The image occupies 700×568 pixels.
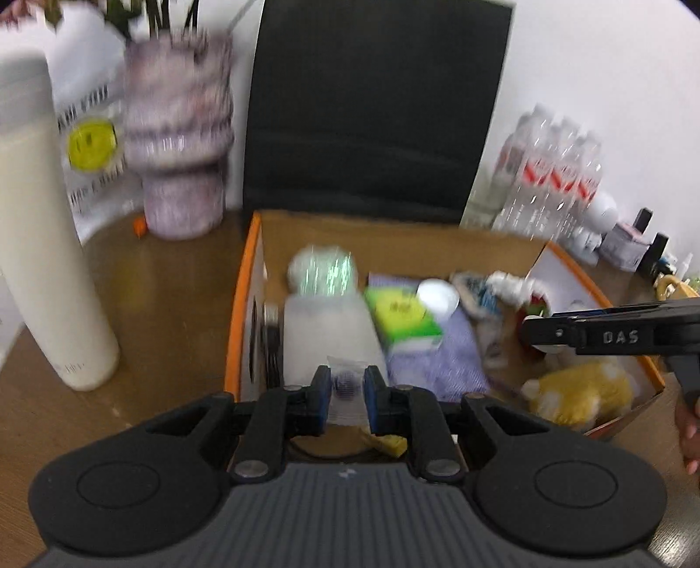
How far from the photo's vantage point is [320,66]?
10.29 inches

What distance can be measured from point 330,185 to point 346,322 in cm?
18.0

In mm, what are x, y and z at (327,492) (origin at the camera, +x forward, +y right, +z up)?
(52, -4, -37)

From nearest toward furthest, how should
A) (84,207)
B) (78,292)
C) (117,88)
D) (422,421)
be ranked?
(422,421) → (78,292) → (117,88) → (84,207)

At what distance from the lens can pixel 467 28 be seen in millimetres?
233

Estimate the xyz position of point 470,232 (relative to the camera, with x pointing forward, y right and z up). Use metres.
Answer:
(0.315, 0.124, 0.063)

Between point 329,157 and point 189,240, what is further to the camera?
point 189,240

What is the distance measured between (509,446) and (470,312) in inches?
9.86

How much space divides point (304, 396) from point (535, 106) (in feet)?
1.63

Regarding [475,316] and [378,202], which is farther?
[378,202]

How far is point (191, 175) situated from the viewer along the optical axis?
1.034 ft

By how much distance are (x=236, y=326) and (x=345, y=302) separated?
0.10 metres

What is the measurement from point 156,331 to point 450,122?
350mm

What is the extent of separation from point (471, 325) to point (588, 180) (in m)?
0.38

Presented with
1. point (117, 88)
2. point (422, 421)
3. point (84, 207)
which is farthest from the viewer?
point (84, 207)

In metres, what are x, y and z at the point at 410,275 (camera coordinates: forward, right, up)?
(0.335, 0.064, 0.018)

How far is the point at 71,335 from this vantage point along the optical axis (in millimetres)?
158

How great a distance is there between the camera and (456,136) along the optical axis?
1.009 feet

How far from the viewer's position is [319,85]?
27.4cm

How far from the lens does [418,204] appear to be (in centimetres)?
36.0

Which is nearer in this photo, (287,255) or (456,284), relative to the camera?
(287,255)

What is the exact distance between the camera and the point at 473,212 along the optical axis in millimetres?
431

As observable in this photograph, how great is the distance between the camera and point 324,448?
189 millimetres
